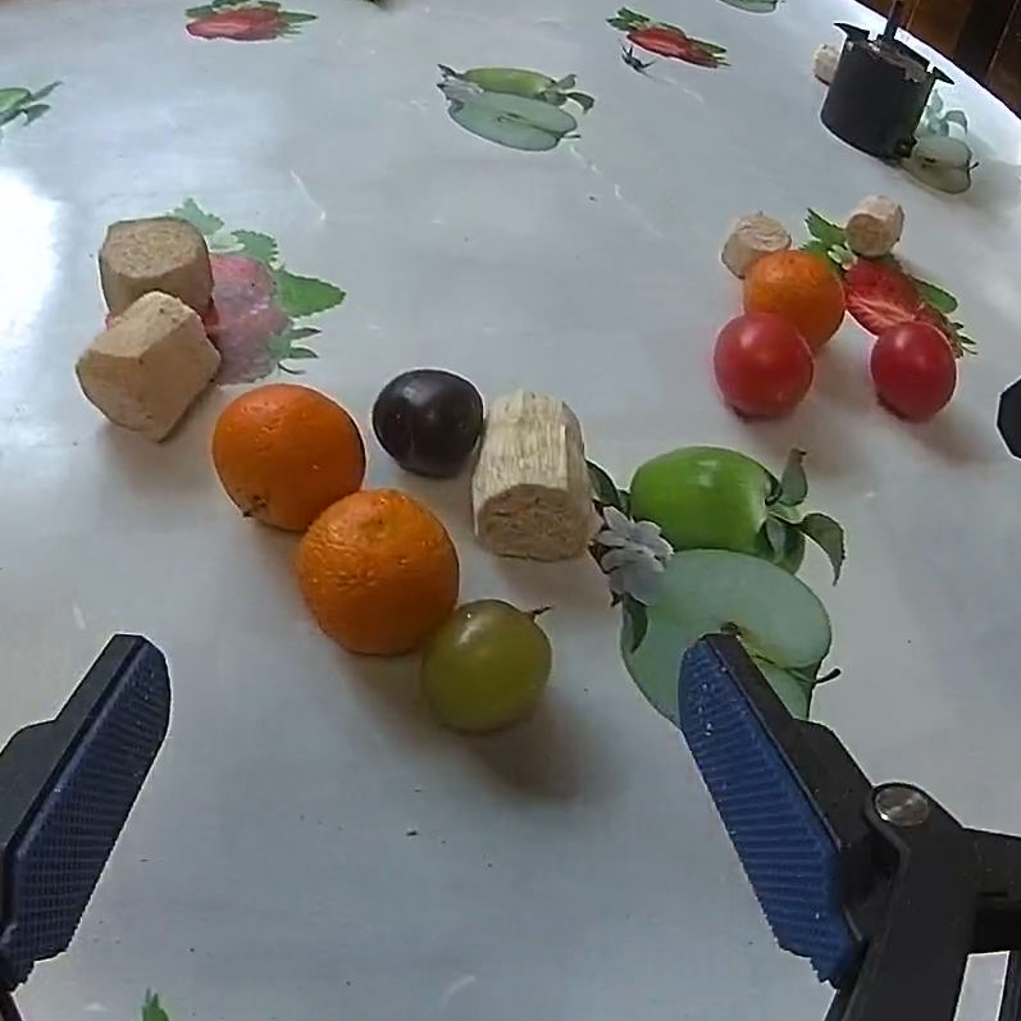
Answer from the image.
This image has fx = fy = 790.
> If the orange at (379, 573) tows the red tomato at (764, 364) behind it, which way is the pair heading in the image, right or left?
Left
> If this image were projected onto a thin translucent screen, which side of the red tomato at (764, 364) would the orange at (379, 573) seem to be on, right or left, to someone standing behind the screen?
Right
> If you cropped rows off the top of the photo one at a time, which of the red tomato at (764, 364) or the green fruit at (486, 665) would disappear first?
The red tomato
